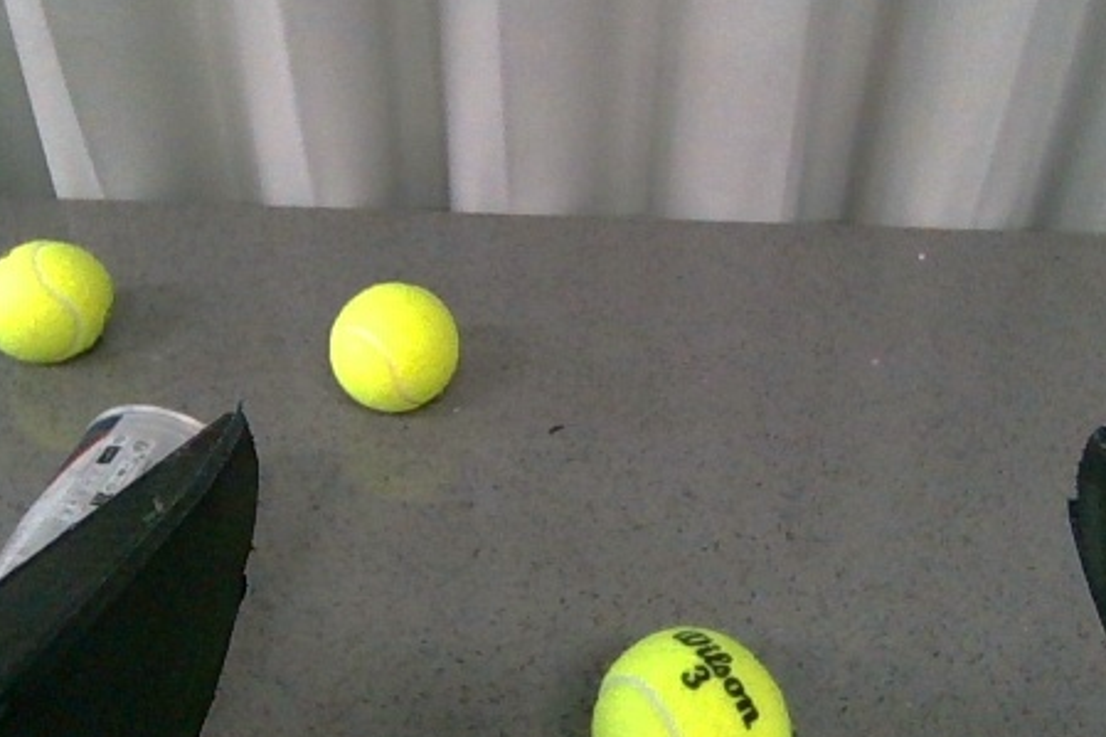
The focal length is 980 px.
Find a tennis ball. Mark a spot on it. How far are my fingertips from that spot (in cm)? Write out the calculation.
Where the fingertips would meet: at (647, 449), depth ≈ 10.0 cm
Tennis ball: at (690, 720), depth ≈ 31.3 cm
Ahead = object depth - fingertip depth = 31.3 - 10.0 = 21.3 cm
Right of the fingertips ≈ 3.1 cm
Down from the fingertips ≈ 13.5 cm
Distance = sqrt(ahead^2 + right^2 + down^2) = sqrt(21.3^2 + 3.1^2 + 13.5^2) = 25.4 cm
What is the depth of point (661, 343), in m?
0.578
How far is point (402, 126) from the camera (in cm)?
71.0
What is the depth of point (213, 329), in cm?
58.0
